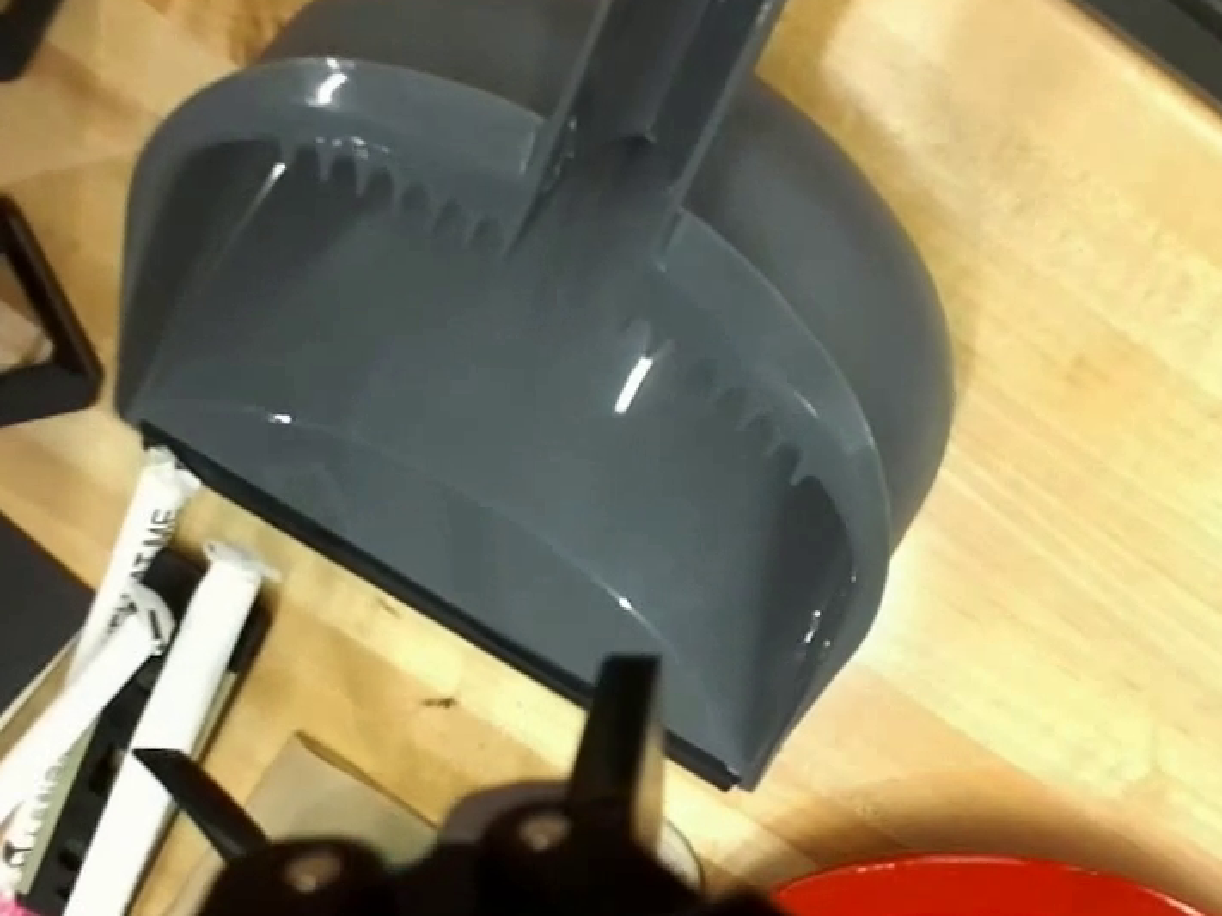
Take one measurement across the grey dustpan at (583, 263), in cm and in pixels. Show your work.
Physical span ~ 17.6 cm
Edge pixels: (248, 66), (935, 471)
Apparent span = sqrt((935 - 248)**2 + (471 - 66)**2) = 797 px
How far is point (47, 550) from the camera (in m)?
0.440
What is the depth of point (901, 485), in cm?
29.6
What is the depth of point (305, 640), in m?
0.436
